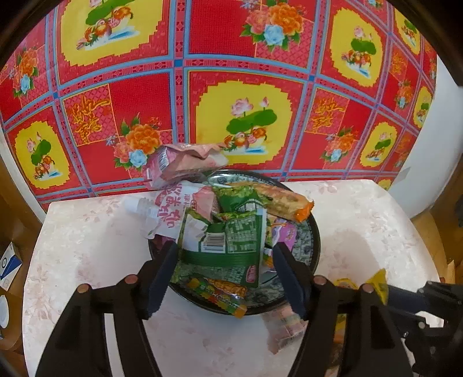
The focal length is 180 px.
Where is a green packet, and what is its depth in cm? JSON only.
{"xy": [230, 246], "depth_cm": 10.6}
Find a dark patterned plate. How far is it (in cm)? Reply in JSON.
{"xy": [262, 299], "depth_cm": 12.5}
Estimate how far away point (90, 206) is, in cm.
18.6
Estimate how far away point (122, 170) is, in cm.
19.9
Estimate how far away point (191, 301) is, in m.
0.113
